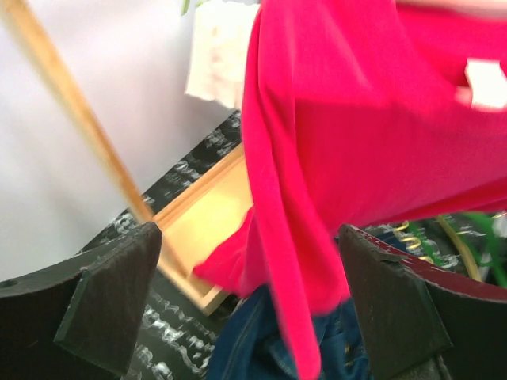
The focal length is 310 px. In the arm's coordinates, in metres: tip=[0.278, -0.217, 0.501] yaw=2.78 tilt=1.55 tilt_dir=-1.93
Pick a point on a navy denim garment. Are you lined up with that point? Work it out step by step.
Navy denim garment: at (250, 351)
Going straight down, the gripper lands at: (272, 365)
Error right in the image: about -0.026 m
Error up in the image: about 0.009 m
Image right, in the arm's axes = (cos(yaw), sin(yaw)) = (cos(2.78), sin(2.78)) = (-0.935, 0.354)
Image up, in the arm's axes = (-sin(yaw), cos(yaw)) = (-0.354, -0.935)
Move = error right * image right + error up * image up = -0.026 * (-0.935, 0.354) + 0.009 * (-0.354, -0.935) = (0.021, -0.018) m
New position = tip + move = (0.278, -0.217) + (0.021, -0.018) = (0.299, -0.235) m
Distance to move = sqrt(0.021^2 + (-0.018)^2) = 0.028 m
Lined up (within 0.02 m)? 0.028 >= 0.02, so no
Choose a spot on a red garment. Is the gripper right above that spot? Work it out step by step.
Red garment: at (335, 107)
Going straight down, the gripper lands at: (272, 365)
Error right in the image: about 0.051 m
Error up in the image: about 0.077 m
Image right, in the arm's axes = (cos(yaw), sin(yaw)) = (cos(2.78), sin(2.78)) = (-0.935, 0.354)
Image up, in the arm's axes = (-sin(yaw), cos(yaw)) = (-0.354, -0.935)
Move = error right * image right + error up * image up = 0.051 * (-0.935, 0.354) + 0.077 * (-0.354, -0.935) = (-0.075, -0.054) m
New position = tip + move = (0.278, -0.217) + (-0.075, -0.054) = (0.203, -0.271) m
Distance to move = sqrt((-0.075)^2 + (-0.054)^2) = 0.092 m
Lined up (within 0.02 m)? 0.092 >= 0.02, so no
